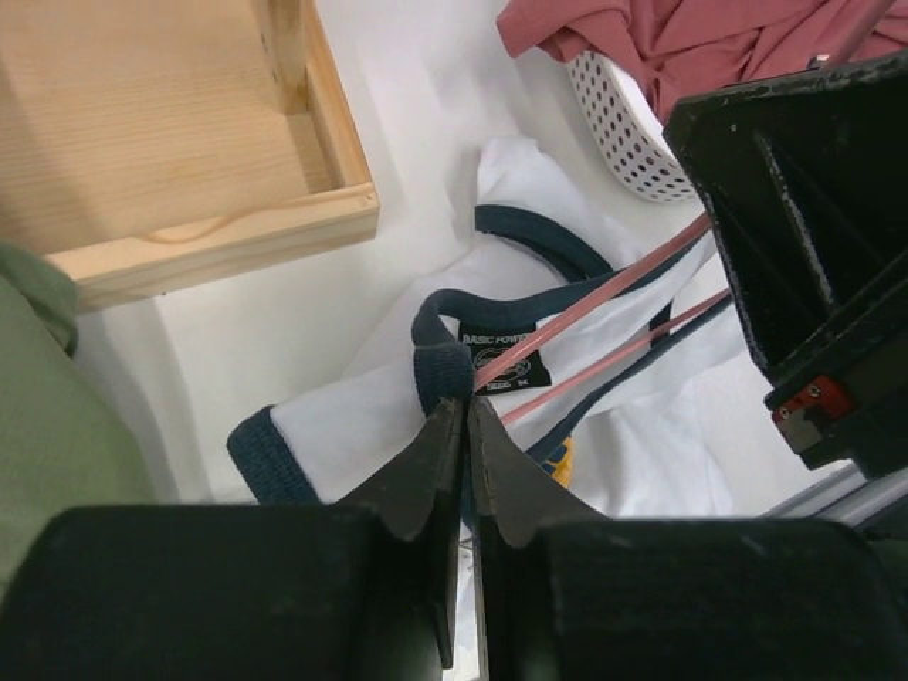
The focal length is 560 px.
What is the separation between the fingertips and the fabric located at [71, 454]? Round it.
Approximately 21 centimeters
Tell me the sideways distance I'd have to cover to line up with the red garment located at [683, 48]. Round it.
Right by 15 centimeters
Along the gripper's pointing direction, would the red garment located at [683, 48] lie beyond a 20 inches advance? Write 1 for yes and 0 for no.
0
